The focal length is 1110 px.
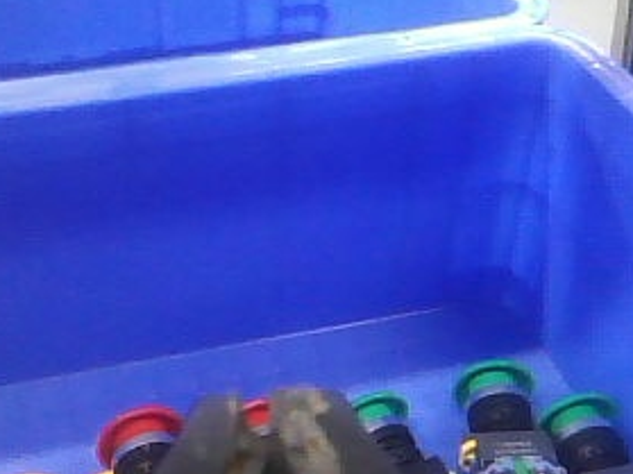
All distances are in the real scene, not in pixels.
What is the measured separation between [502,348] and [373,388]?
0.074 meters

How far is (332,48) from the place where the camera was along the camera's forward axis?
1.644 ft

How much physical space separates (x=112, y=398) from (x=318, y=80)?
18.6cm

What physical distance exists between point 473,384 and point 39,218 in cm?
21.2

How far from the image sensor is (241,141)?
0.497m

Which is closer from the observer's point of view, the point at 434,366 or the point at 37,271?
the point at 37,271

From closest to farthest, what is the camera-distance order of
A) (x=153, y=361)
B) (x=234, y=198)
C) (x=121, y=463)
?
(x=121, y=463), (x=234, y=198), (x=153, y=361)

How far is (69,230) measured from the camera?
0.497 m

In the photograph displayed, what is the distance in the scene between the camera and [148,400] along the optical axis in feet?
1.773

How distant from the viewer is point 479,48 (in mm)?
508

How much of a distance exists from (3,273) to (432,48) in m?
0.220

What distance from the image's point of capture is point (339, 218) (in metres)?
0.542

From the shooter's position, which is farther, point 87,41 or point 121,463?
point 87,41

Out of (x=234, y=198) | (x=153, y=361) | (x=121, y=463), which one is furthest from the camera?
(x=153, y=361)

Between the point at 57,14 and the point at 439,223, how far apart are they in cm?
35.5

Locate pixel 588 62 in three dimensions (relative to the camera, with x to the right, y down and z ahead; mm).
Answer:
(120, -77, 498)

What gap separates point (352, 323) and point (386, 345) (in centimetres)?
2.3

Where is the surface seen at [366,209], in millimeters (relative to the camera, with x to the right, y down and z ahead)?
(24, -13, 544)

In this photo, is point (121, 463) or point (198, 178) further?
point (198, 178)

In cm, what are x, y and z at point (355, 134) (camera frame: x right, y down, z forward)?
(1.8, -4.7, 51.4)

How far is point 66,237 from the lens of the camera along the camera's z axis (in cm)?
49.9

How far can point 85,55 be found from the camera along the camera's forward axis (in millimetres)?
794

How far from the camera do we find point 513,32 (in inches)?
20.35
